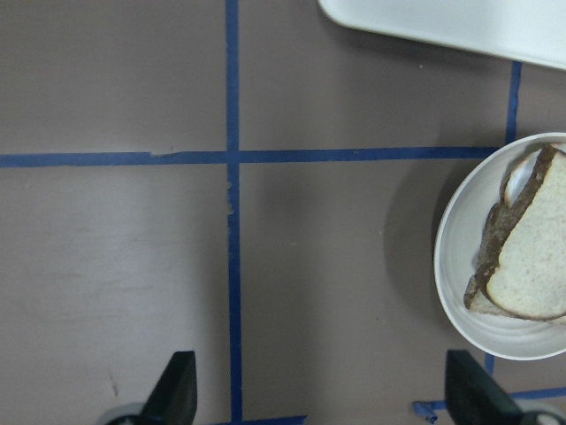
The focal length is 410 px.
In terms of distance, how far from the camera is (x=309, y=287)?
1.170 ft

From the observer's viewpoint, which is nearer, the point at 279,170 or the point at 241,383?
the point at 279,170

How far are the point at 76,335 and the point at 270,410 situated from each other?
0.180 meters

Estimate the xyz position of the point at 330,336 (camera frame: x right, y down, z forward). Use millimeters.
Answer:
(40, 110, 367)

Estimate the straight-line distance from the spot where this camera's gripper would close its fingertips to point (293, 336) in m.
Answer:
0.208

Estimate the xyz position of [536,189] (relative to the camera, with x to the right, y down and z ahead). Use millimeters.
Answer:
(195, -19, 317)

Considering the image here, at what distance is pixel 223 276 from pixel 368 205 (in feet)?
0.450

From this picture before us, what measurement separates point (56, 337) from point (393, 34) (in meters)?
0.364

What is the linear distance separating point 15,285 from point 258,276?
19.3 cm

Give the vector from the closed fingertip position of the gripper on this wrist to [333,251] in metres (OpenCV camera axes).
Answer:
(0.029, -0.025, 0.194)

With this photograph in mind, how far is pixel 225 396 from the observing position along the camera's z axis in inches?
14.29

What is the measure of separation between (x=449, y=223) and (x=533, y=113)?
0.405 feet

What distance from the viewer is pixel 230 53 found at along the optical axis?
316 mm

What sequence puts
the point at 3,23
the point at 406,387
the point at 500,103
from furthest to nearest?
1. the point at 406,387
2. the point at 500,103
3. the point at 3,23

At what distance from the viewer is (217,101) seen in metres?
0.321

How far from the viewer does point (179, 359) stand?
13.9 centimetres

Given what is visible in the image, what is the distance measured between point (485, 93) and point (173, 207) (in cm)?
27.8

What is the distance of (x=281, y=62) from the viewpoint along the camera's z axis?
1.057 ft

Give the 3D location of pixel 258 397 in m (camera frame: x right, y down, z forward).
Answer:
(-0.024, 0.165, 0.367)

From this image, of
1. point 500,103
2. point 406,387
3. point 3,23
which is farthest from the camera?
point 406,387

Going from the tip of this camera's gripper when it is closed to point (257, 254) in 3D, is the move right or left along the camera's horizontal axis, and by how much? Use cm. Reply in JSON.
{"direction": "left", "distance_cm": 3.6}

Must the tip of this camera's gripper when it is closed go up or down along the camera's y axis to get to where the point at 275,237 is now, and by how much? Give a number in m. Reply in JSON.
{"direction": "up", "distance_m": 0.038}

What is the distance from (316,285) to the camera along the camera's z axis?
35.7 cm

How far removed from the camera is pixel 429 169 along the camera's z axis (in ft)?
1.158

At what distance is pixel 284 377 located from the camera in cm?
36.8

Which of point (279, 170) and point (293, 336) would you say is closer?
point (279, 170)
